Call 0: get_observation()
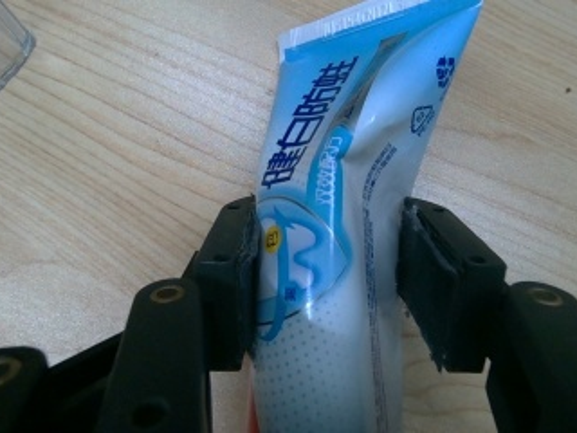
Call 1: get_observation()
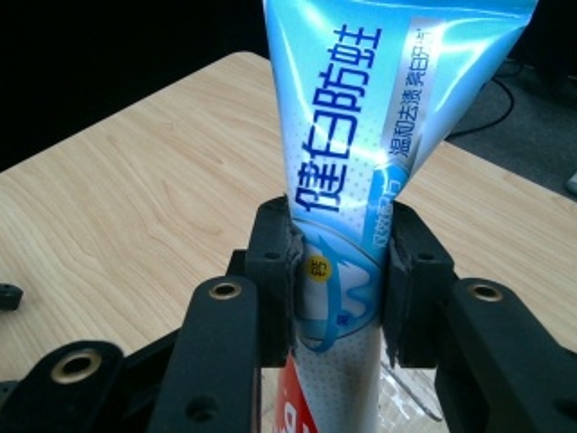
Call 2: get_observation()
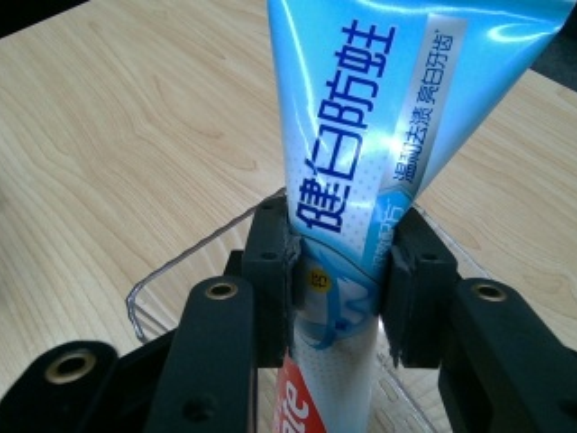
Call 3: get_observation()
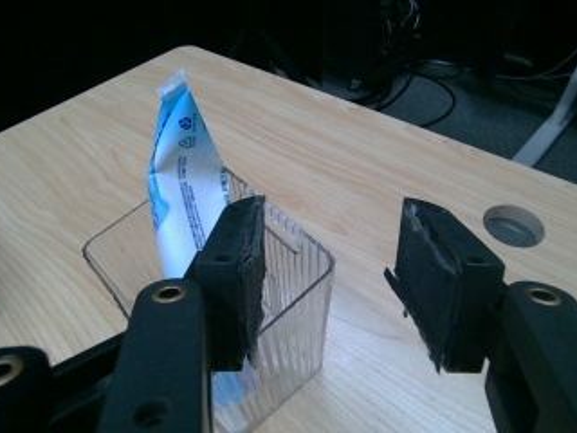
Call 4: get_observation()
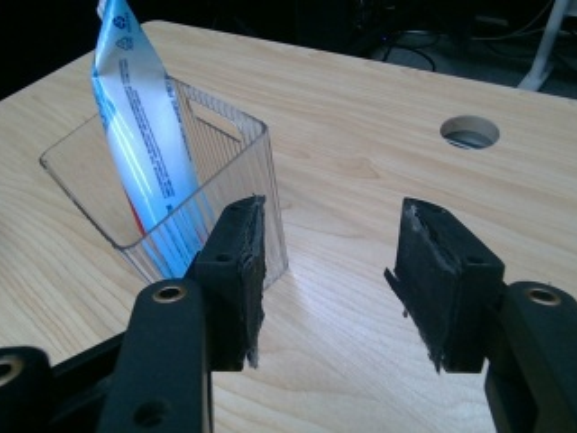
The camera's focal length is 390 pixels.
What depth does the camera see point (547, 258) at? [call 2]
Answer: Approximately 23 centimetres.
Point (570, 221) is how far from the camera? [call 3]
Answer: Approximately 33 centimetres.
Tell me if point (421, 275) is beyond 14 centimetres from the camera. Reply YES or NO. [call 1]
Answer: NO.
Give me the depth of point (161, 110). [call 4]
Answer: Approximately 23 centimetres.
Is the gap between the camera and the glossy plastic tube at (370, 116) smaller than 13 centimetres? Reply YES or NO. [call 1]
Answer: YES.
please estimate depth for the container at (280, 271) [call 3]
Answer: Approximately 24 centimetres.
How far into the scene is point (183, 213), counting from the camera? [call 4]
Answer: Approximately 18 centimetres.
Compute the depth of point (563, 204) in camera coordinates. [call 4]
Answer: Approximately 28 centimetres.
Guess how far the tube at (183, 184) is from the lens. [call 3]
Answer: Approximately 21 centimetres.
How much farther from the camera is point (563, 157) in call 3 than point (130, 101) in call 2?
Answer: 103 centimetres.
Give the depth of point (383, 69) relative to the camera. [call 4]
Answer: Approximately 44 centimetres.
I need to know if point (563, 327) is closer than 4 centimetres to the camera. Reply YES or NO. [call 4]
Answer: NO.
